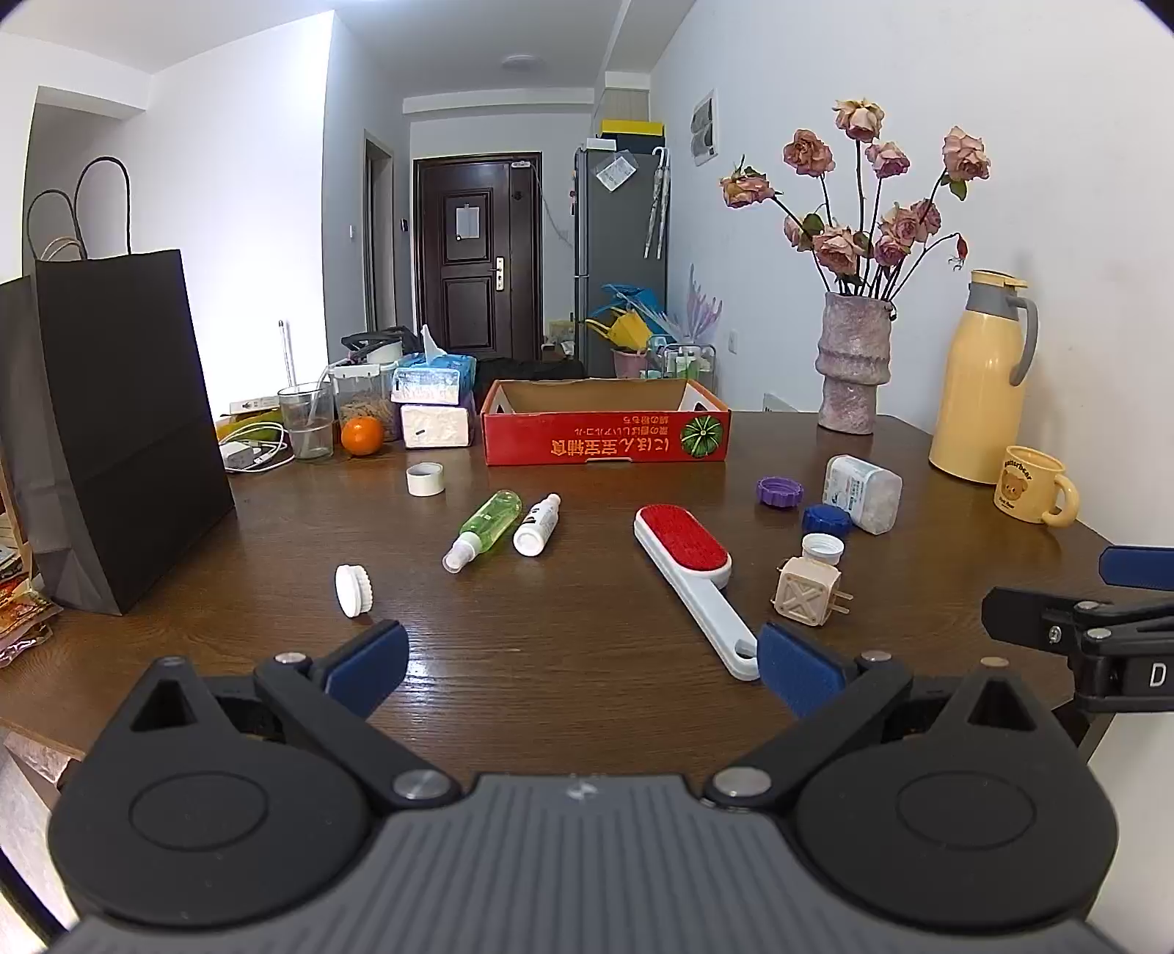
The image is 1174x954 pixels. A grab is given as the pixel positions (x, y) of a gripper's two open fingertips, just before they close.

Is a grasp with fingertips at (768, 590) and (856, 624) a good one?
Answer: Yes

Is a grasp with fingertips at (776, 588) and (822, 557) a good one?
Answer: No

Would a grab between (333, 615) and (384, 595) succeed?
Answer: Yes

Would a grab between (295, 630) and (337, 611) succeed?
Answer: No

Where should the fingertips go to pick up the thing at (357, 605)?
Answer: [[333, 612], [380, 592]]

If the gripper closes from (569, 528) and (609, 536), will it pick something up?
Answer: No

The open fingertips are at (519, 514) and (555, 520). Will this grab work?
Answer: No

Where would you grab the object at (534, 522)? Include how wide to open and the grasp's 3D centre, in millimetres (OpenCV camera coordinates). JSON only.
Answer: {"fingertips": [[506, 542], [560, 550]], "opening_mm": 53, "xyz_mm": [-48, 52, 498]}

